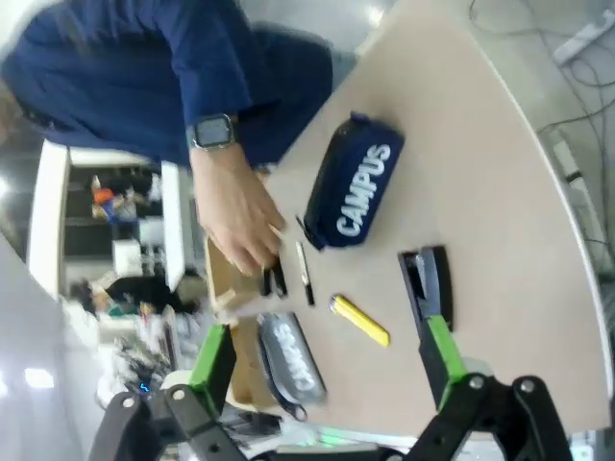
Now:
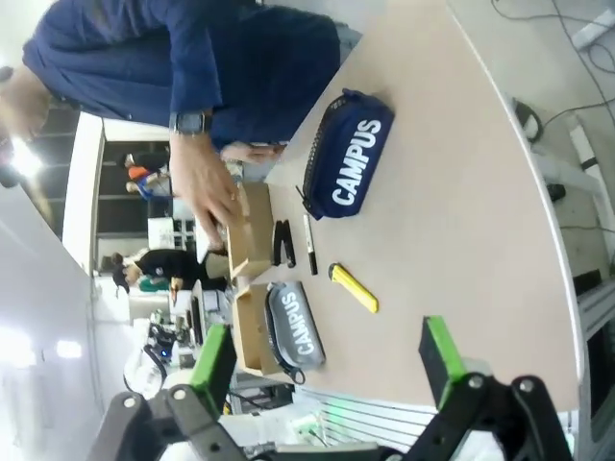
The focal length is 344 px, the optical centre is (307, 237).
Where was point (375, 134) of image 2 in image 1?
[384, 161]
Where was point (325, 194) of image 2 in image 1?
[329, 224]
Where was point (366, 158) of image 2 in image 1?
[374, 186]
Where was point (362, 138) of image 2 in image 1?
[370, 165]
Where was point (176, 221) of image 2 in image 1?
[143, 244]
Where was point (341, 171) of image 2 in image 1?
[347, 200]
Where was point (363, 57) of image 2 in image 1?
[363, 76]
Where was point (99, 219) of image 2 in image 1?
[65, 243]
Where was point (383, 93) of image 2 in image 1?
[390, 116]
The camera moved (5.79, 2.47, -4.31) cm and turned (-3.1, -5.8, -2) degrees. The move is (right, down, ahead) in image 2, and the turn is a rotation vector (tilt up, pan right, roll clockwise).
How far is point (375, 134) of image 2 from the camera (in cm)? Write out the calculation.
Same point in image 1: (384, 161)
Lens distortion: small
Without the rotation = (384, 161) rotated by (3.1, 5.8, 2) degrees = (426, 142)
Parallax in x = 426 - 375 = 51 px
Pixels from centre = 426 - 307 = 119 px
Depth = (focal length * move right - pixels from centre * move ahead) / parallax = (344 * 5.79 - 119 * (-4.31)) / 51 = (1991.76 - (-512.89)) / 51 = 2504.65 / 51 = 49.1 cm
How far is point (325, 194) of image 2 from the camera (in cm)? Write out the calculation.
Same point in image 1: (329, 224)
Lens distortion: small
Without the rotation = (329, 224) rotated by (3.1, 5.8, 2) degrees = (365, 206)
Parallax in x = 365 - 325 = 40 px
Pixels from centre = 365 - 307 = 58 px
Depth = (focal length * move right - pixels from centre * move ahead) / parallax = (344 * 5.79 - 58 * (-4.31)) / 40 = (1991.76 - (-249.98)) / 40 = 2241.74 / 40 = 56.0 cm
